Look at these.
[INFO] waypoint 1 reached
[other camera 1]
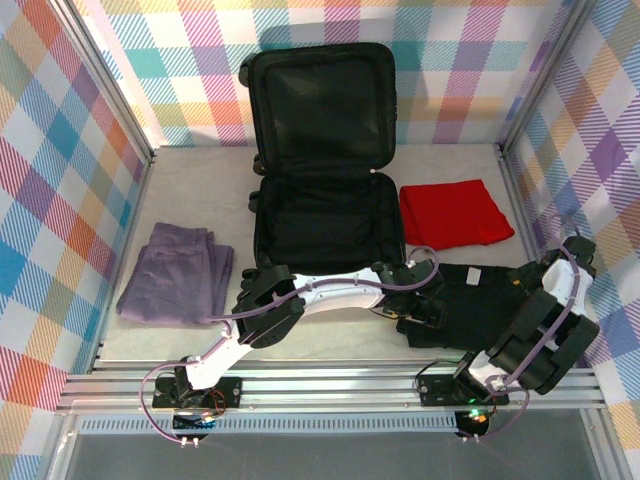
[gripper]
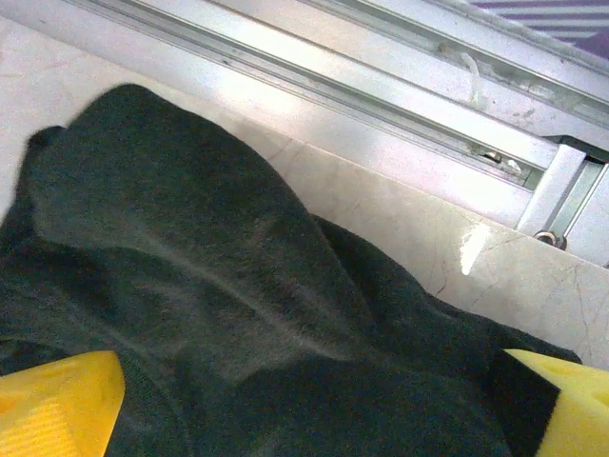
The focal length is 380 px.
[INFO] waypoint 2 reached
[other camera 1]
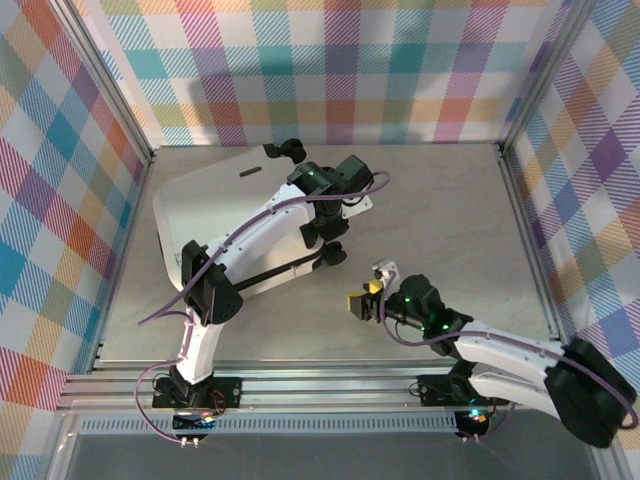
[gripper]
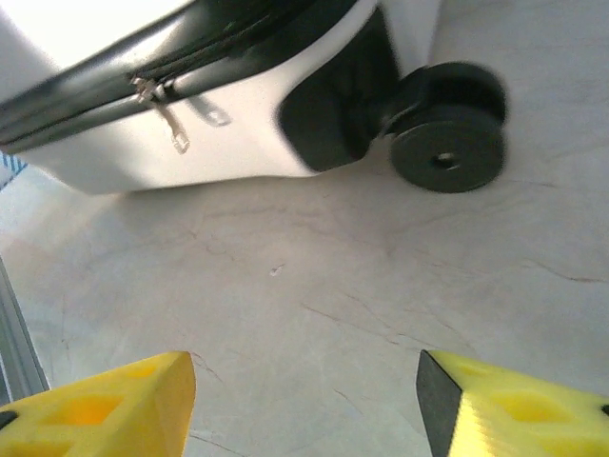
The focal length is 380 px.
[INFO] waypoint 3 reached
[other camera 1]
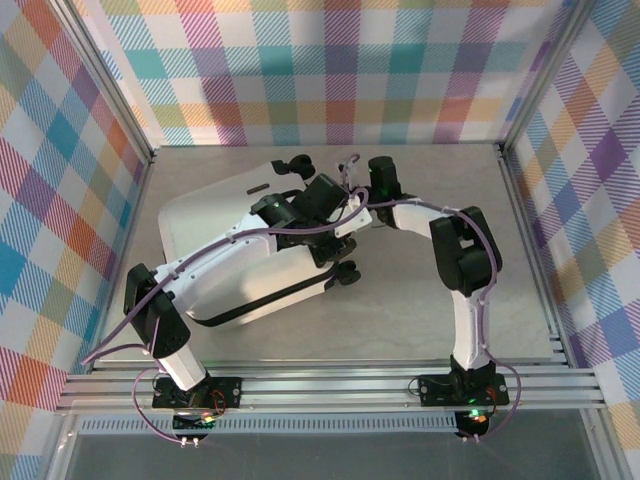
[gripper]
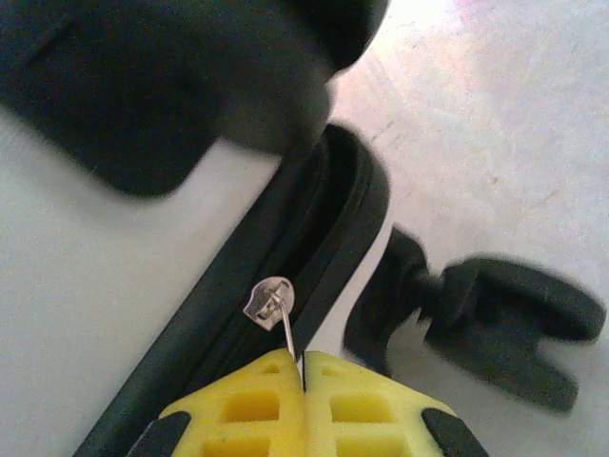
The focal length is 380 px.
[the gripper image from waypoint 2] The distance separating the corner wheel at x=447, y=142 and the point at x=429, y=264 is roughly 6.3 centimetres.
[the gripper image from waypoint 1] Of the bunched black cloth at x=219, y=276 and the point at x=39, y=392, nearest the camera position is the point at x=39, y=392.
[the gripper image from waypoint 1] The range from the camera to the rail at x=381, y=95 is 13.2 centimetres.
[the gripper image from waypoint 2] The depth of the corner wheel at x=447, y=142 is 18.2 centimetres.
